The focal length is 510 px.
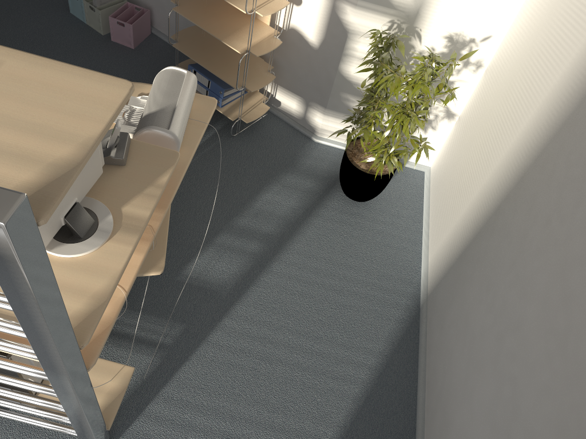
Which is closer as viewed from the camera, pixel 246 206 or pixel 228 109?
pixel 246 206

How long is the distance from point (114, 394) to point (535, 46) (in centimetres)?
235

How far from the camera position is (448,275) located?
2.57m

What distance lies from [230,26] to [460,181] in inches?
63.3

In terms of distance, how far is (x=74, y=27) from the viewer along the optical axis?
3.75 m

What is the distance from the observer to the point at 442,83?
2.45 meters

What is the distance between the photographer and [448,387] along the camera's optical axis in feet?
7.22

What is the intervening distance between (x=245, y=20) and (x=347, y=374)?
6.95 ft

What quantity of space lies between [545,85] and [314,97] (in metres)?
1.53

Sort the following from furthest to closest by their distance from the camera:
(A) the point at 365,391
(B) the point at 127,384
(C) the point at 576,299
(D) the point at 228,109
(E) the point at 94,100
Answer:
(D) the point at 228,109
(A) the point at 365,391
(B) the point at 127,384
(C) the point at 576,299
(E) the point at 94,100

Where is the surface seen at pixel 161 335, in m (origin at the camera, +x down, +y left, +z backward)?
(0.55, 0.63, -2.42)

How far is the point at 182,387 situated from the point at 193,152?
1052 millimetres

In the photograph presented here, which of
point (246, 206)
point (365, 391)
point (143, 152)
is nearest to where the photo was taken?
point (143, 152)

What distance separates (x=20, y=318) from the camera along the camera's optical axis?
114 centimetres

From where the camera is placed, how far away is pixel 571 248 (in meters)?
1.57

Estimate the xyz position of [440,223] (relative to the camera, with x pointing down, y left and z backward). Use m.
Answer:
(0.02, -0.85, -2.93)

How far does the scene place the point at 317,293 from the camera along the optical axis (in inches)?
107

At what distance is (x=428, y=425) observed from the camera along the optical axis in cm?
231

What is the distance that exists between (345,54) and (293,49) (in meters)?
0.39

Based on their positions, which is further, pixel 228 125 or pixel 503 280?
pixel 228 125

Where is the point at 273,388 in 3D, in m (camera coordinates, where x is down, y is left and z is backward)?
(0.79, 0.09, -2.36)

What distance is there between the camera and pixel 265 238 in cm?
288

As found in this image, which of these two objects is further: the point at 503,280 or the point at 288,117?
the point at 288,117
